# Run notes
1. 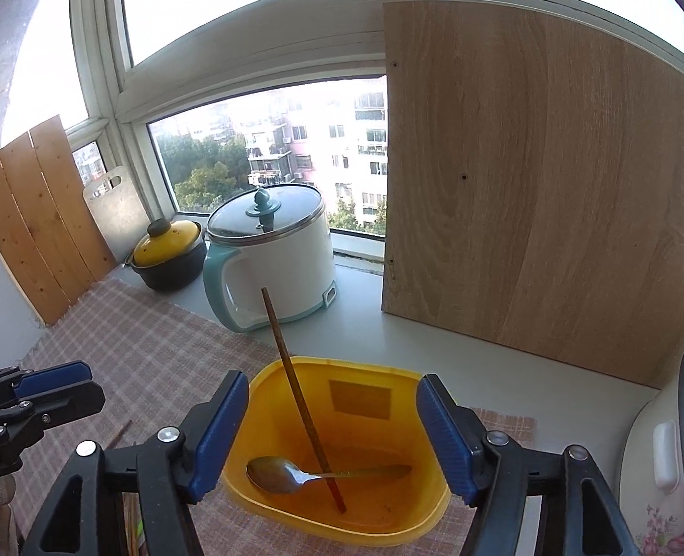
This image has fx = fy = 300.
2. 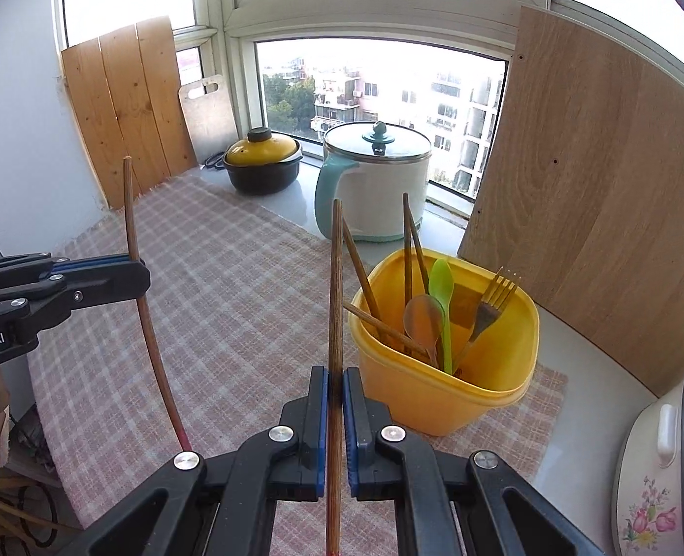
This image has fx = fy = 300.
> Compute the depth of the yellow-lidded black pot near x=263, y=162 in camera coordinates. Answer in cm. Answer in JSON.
{"value_cm": 53.3}
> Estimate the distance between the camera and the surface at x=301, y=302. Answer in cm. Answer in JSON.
{"value_cm": 39.7}
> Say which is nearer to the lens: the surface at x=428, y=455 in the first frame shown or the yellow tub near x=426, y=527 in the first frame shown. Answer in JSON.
{"value": "yellow tub near x=426, y=527 in the first frame shown"}
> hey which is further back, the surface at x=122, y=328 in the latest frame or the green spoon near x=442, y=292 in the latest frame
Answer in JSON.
{"value": "surface at x=122, y=328 in the latest frame"}
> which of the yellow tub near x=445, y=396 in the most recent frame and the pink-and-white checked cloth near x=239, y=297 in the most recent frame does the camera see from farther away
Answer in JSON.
{"value": "pink-and-white checked cloth"}
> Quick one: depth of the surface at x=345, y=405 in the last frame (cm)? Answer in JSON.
{"value_cm": 9.8}
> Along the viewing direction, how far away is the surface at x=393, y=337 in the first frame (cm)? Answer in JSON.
{"value_cm": 40.0}
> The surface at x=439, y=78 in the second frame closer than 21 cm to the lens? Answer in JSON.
{"value": false}
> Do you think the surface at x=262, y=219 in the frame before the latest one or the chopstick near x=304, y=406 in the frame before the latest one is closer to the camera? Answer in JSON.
{"value": "chopstick near x=304, y=406 in the frame before the latest one"}
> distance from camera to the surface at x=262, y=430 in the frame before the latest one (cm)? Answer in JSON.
{"value_cm": 20.4}
